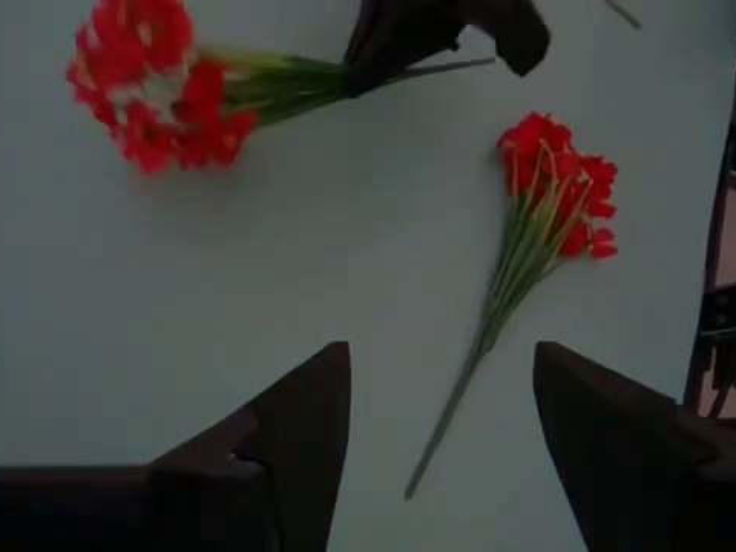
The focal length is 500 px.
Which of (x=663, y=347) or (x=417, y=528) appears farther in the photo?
(x=663, y=347)

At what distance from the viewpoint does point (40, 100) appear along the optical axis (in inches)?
13.66

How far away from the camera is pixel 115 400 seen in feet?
0.999

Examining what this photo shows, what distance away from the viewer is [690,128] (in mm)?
479

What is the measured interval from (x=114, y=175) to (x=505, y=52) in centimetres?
26.3

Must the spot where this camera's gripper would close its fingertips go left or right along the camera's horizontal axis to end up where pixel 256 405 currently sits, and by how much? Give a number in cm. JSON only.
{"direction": "left", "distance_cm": 3.4}

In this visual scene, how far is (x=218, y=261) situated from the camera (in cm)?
34.1

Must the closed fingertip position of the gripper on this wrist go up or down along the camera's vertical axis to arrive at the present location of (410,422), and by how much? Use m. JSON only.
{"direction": "down", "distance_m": 0.080}

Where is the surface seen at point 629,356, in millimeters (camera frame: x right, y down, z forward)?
(213, 66, 389)

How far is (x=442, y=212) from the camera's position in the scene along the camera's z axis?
0.389 meters

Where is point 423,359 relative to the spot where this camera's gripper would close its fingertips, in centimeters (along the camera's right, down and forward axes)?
(2.3, 4.0, 24.4)

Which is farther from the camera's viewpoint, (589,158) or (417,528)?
(589,158)

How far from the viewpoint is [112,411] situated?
303mm

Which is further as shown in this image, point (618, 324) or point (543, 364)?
point (618, 324)

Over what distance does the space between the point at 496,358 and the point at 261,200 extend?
206 mm

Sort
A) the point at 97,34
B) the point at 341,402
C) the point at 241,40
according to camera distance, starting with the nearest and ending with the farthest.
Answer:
the point at 341,402, the point at 97,34, the point at 241,40

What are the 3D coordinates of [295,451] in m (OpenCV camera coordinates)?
(-0.010, 0.024, 0.068)

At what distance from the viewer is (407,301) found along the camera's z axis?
362 millimetres

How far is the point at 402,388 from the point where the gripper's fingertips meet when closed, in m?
0.242

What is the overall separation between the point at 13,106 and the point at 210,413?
24.2 centimetres

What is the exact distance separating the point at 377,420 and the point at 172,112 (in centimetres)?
23.4

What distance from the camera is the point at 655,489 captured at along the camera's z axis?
0.062 meters

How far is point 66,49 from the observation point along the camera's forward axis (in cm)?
36.1

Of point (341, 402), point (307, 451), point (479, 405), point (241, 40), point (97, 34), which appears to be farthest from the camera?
point (241, 40)

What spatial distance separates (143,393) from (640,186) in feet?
1.438

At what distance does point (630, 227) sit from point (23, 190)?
18.24 inches

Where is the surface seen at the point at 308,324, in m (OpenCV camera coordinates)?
(-0.040, 0.033, 0.342)
